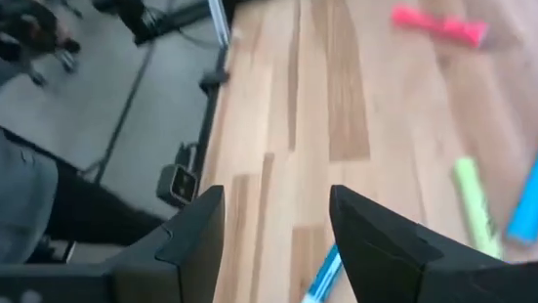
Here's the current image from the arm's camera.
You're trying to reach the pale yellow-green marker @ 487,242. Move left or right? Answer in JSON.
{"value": "right"}
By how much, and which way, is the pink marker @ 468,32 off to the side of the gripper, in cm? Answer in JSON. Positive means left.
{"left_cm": -24.5}
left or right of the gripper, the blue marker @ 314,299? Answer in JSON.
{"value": "right"}
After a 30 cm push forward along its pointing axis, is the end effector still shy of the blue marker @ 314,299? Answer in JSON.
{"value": false}
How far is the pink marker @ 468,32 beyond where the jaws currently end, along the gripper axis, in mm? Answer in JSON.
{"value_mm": 289}
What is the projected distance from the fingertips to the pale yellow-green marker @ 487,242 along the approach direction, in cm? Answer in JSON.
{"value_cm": 11.1}
